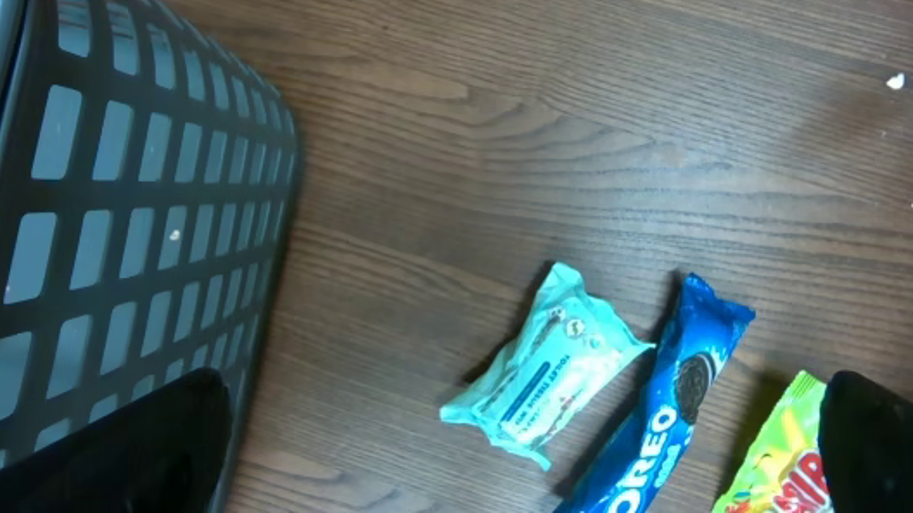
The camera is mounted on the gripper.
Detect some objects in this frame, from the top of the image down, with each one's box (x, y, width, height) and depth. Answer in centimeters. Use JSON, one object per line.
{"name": "teal tissue packet", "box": [439, 263, 215, 207], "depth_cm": 35.3}
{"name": "blue Oreo packet", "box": [553, 275, 201, 238], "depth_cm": 34.7}
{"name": "green candy bag", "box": [712, 371, 121, 142], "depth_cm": 35.0}

